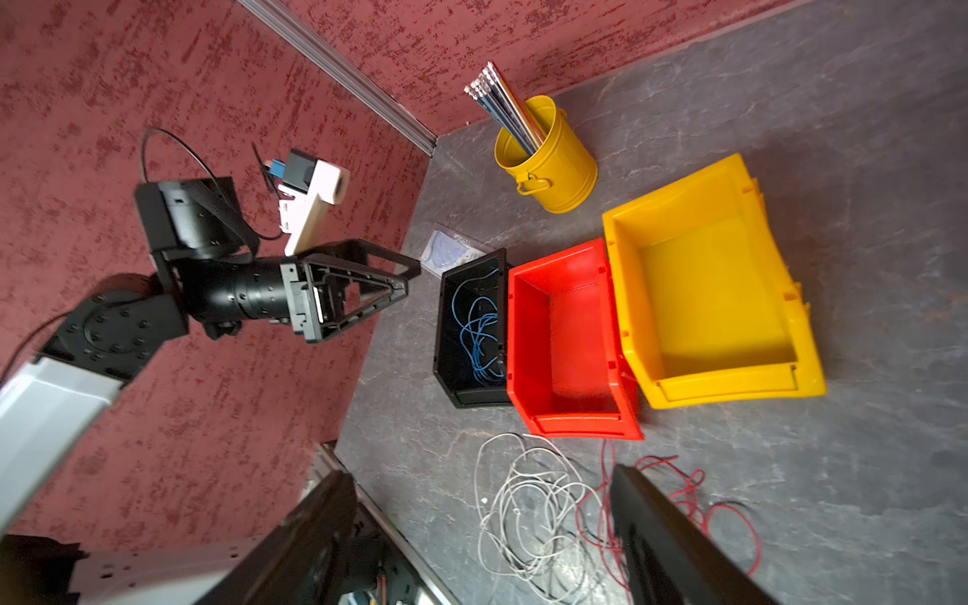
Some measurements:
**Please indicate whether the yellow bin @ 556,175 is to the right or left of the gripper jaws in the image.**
Right.

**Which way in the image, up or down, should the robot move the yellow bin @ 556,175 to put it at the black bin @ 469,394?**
Down.

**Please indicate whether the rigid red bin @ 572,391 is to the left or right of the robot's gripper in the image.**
Right.

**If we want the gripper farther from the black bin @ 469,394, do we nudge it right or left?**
Right.

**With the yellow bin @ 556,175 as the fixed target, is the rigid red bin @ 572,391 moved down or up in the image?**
Up.

